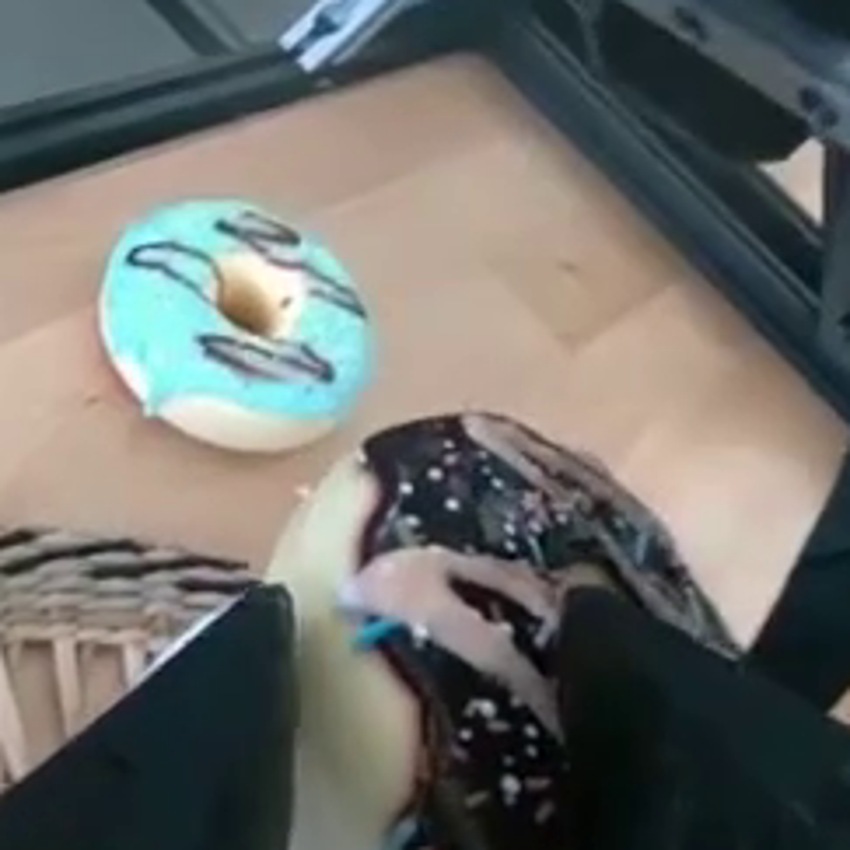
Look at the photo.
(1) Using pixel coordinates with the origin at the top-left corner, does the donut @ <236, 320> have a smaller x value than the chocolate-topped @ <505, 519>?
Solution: yes
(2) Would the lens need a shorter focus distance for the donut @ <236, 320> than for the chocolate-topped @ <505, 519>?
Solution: no
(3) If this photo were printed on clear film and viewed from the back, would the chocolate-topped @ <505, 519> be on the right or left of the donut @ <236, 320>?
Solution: left
